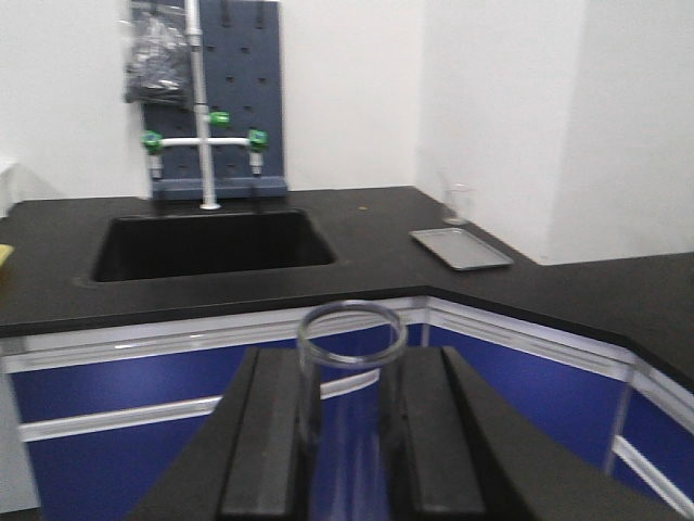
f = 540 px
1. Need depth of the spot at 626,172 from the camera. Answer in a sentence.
Looking through the camera, the spot at 626,172 is about 116.3 centimeters away.
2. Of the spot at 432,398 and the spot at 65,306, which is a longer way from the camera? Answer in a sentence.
Of the pair the spot at 432,398 and the spot at 65,306, the one farther out is the spot at 65,306.
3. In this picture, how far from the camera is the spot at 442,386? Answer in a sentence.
The scene depth at the spot at 442,386 is 9.7 centimeters.
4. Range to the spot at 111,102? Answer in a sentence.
Measured from the camera, the spot at 111,102 is 148.2 centimeters away.
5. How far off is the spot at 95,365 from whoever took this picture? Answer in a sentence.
Looking through the camera, the spot at 95,365 is about 96.1 centimeters away.
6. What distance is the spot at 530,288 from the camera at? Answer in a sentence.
The estimated depth of the spot at 530,288 from the camera is 108.0 centimeters.
